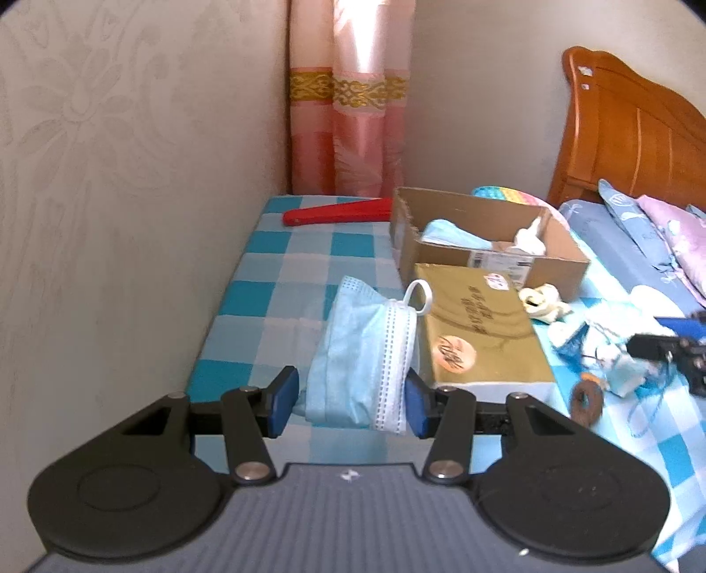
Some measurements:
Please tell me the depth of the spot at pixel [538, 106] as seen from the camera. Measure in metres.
approx. 0.929 m
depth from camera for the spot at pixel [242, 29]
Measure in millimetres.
approx. 268 mm
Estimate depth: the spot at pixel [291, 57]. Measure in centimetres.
approx. 48.6 cm
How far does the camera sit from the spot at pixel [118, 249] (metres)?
approx. 0.153 m
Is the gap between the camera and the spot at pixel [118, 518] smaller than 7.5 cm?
yes
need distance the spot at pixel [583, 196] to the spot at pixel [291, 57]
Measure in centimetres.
approx. 108.8 cm
